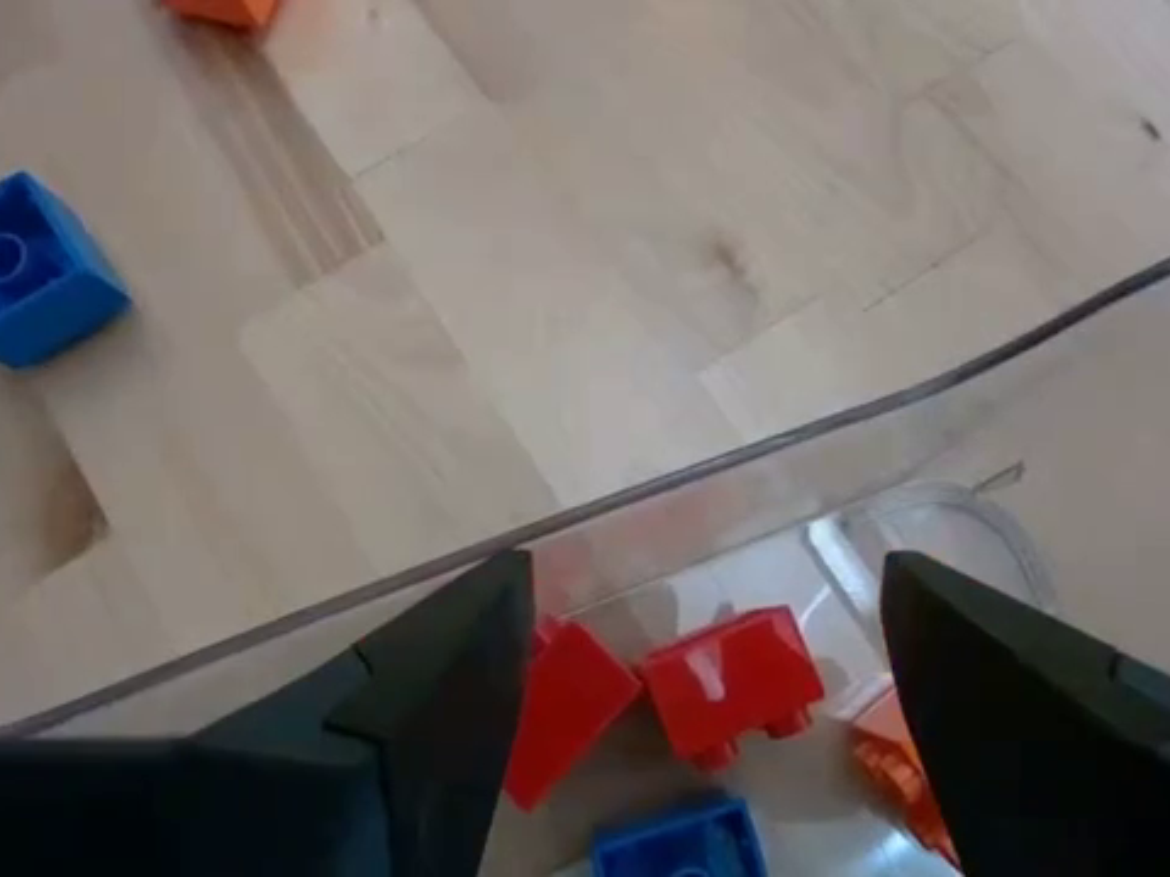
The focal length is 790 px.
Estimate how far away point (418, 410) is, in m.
0.20
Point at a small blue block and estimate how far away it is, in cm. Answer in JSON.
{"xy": [25, 288], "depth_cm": 18.5}
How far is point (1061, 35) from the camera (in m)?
0.23
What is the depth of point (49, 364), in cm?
19.9
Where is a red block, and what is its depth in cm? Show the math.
Location: (734, 683)
Edges: (662, 720), (810, 655)
Apparent size = √((810 − 662)² + (720 − 655)²) = 162 px
Actual size ≈ 3.3 cm
Distance = focal length × actual size ÷ apparent size = 790 × 3.3 ÷ 162 = 16.1 cm
